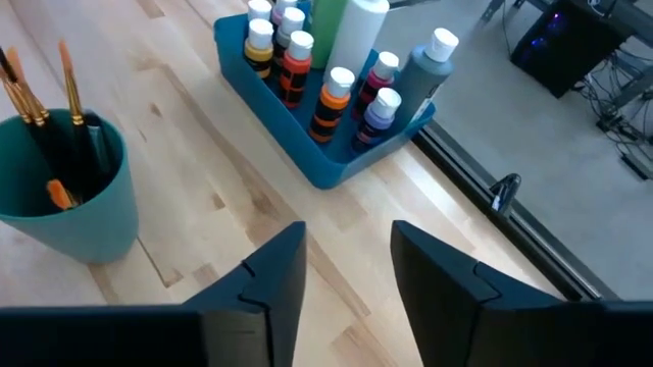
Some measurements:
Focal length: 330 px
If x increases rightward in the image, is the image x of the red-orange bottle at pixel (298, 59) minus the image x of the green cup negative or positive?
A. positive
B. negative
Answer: A.
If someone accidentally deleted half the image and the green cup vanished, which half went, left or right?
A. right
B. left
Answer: B.
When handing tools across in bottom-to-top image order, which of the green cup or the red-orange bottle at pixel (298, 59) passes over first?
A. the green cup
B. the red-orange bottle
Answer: A.
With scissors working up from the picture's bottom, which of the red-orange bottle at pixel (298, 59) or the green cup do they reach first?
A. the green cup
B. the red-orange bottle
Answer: A.
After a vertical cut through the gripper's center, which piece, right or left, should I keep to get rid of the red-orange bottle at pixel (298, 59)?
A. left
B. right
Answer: B.
